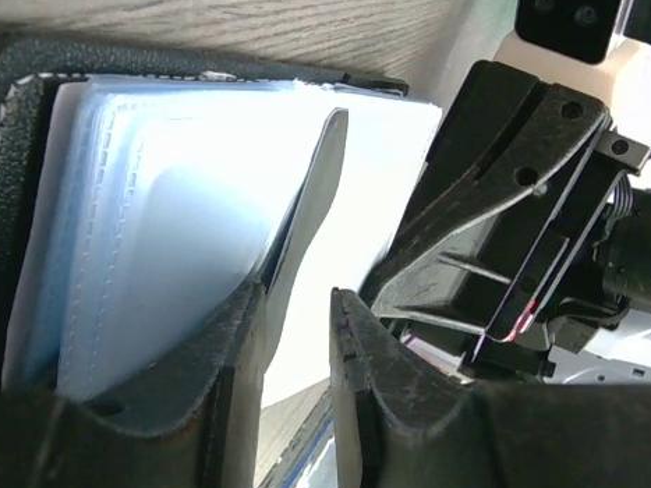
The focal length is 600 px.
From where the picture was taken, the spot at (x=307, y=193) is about 133mm away.
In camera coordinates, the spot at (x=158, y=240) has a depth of 90mm.
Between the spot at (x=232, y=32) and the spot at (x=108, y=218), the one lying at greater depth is the spot at (x=232, y=32).
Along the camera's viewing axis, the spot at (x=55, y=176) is 69mm out.
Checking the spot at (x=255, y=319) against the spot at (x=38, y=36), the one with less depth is the spot at (x=38, y=36).
